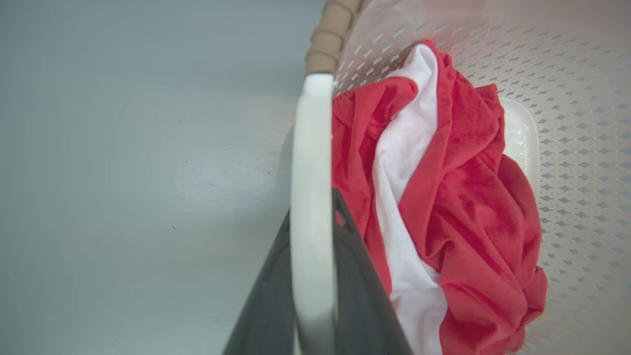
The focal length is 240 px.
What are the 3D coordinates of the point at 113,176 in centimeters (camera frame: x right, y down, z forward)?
(-17.7, -1.1, 20.5)

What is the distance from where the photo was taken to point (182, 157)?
0.705 ft

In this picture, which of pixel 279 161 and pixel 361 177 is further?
pixel 279 161

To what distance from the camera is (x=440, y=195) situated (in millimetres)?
143

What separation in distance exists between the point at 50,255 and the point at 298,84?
0.890ft

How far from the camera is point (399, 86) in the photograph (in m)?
0.132

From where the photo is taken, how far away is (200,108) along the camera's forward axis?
0.215 metres

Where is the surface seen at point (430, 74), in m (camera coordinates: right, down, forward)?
(0.069, -0.069, 0.143)

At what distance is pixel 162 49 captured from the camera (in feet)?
0.675

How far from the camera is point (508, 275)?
0.434 ft

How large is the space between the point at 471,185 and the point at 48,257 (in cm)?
34.4

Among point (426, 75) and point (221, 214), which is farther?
point (221, 214)

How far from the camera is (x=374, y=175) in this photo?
0.437 ft

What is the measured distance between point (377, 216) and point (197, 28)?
22.5 centimetres

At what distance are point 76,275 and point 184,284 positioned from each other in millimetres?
95

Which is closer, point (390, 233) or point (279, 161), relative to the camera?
point (390, 233)

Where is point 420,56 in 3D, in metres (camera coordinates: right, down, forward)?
(0.062, -0.078, 0.140)

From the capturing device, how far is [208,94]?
0.215 m

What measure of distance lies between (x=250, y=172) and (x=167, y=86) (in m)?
0.105

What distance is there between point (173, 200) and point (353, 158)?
0.175 metres

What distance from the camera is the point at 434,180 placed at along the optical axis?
0.446ft
